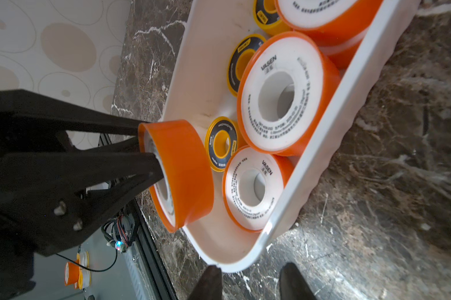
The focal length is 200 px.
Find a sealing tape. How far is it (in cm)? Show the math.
Position in the image: (182, 194)
Edge pixels: (167, 121), (189, 222)
Span in pixels = sqrt((189 - 167)**2 + (222 - 121)**2) = 103 px
Physical span ~ 6.0 cm
Distance = focal length * physical span / span in pixels = 200 * 6.0 / 103 = 11.7 cm
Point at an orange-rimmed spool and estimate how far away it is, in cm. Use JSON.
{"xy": [289, 69], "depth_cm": 12.2}
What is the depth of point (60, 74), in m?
0.52
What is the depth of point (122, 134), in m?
0.14
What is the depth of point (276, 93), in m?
0.14
